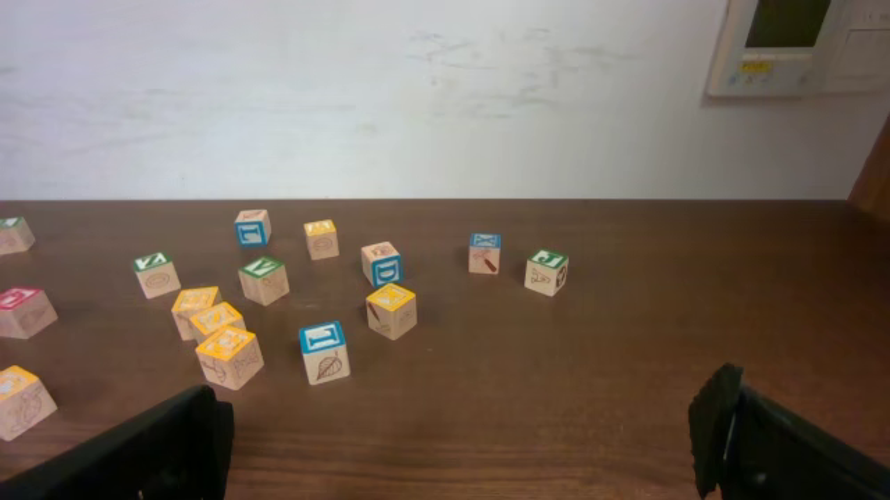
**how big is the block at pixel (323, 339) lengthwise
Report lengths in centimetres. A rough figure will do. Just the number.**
4

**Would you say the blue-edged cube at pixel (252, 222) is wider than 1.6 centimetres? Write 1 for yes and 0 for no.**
1

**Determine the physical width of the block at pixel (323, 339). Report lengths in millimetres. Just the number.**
29

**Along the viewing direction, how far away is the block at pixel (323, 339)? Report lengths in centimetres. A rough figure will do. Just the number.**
33

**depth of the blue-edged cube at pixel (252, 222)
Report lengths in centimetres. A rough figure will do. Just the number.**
50

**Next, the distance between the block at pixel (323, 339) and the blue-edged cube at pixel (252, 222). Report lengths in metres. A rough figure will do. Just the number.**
0.23

